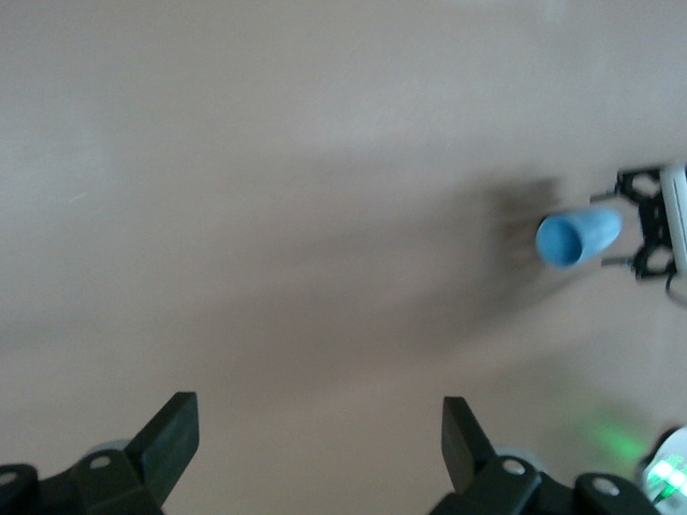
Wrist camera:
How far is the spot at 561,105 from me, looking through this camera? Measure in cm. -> 60 cm
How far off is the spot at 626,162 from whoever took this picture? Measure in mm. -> 670 mm
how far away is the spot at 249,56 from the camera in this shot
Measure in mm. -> 444 mm
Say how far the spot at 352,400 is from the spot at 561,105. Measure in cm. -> 52 cm
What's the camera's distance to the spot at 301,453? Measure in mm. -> 571 mm
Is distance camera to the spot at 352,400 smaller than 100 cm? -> yes
